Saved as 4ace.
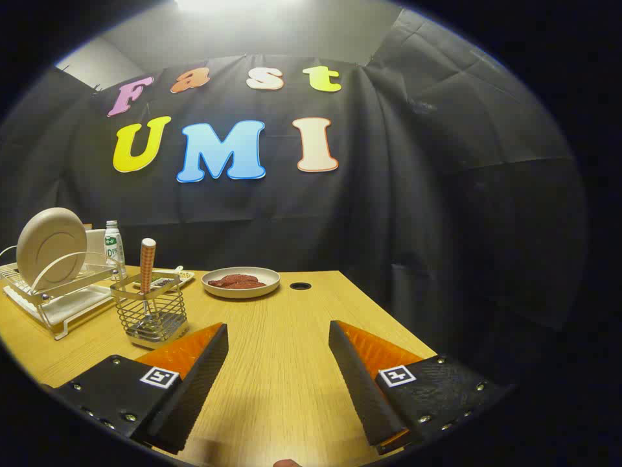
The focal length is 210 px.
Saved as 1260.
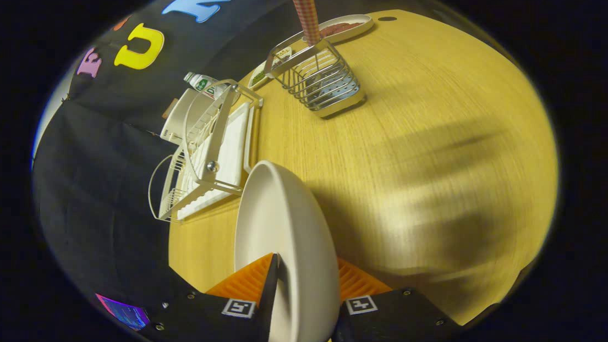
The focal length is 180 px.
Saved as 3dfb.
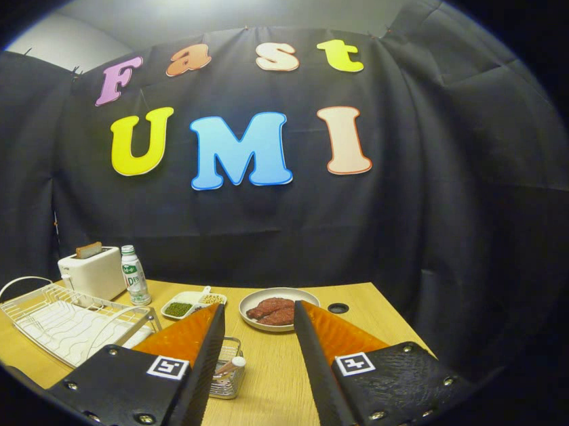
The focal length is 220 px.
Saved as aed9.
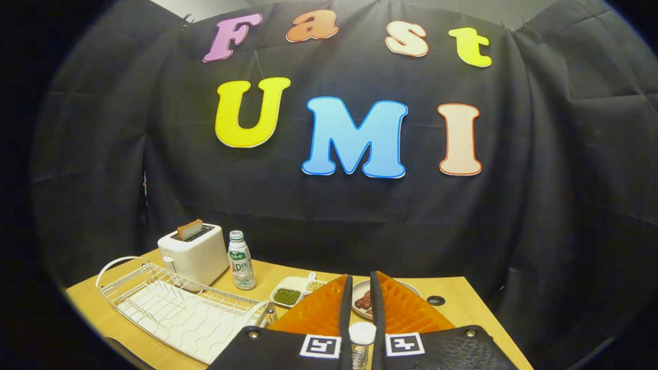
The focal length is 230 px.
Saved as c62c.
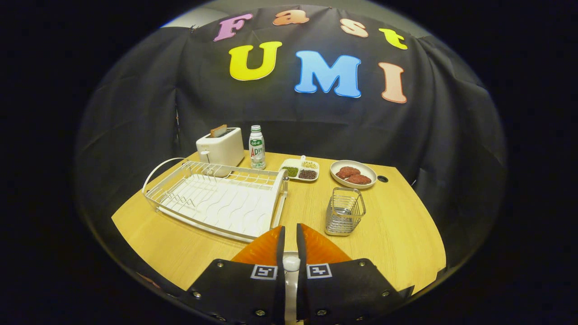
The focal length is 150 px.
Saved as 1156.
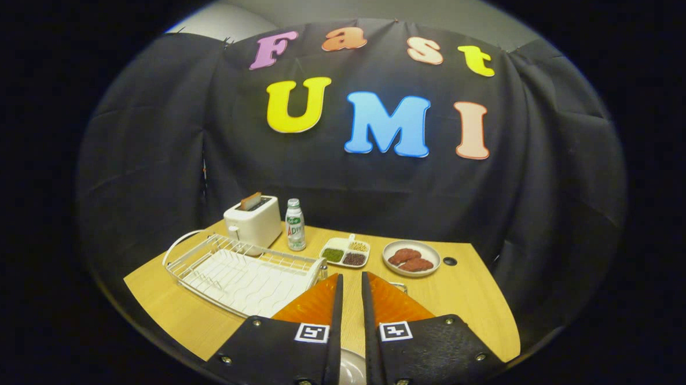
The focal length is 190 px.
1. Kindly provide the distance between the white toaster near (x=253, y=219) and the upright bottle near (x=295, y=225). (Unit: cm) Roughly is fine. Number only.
13
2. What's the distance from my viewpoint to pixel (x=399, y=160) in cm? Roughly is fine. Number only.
73
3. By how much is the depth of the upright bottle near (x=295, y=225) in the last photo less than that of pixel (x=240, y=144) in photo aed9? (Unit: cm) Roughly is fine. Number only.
21
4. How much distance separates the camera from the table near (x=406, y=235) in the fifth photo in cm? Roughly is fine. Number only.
28
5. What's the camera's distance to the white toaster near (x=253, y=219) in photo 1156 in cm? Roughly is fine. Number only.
51
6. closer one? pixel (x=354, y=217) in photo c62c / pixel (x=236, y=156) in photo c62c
pixel (x=354, y=217) in photo c62c
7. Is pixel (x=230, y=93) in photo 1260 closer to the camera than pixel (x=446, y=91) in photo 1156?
yes
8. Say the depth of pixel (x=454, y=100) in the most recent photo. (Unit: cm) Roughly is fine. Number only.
62
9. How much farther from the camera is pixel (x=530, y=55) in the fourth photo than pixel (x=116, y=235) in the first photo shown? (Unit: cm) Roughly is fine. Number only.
9
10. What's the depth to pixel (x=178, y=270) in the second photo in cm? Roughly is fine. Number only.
40
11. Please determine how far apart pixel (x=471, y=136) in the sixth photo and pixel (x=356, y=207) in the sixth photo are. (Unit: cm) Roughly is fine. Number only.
62
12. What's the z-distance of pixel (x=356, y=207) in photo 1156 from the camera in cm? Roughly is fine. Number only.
81
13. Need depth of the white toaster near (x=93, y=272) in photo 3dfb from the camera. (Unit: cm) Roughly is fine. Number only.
40
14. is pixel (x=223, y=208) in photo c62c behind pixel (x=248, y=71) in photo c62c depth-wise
no
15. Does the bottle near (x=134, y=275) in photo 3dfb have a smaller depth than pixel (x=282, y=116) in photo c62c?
yes
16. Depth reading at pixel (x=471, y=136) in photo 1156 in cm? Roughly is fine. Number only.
64
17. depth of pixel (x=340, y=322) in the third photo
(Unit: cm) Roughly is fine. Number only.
11
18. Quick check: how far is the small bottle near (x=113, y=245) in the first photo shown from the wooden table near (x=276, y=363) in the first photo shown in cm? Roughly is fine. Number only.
56
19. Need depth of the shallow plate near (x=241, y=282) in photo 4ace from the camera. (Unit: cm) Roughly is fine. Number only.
47
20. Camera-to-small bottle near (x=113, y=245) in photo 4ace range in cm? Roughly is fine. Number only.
39
